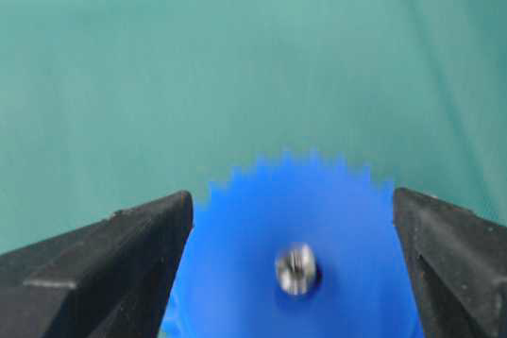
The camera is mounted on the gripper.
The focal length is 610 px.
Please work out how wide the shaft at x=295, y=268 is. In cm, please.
~1.1 cm
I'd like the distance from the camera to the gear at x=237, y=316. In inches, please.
~6.4 in
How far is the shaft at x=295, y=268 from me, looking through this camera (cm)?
~16.3 cm
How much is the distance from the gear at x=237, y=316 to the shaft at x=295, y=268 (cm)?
~2.0 cm
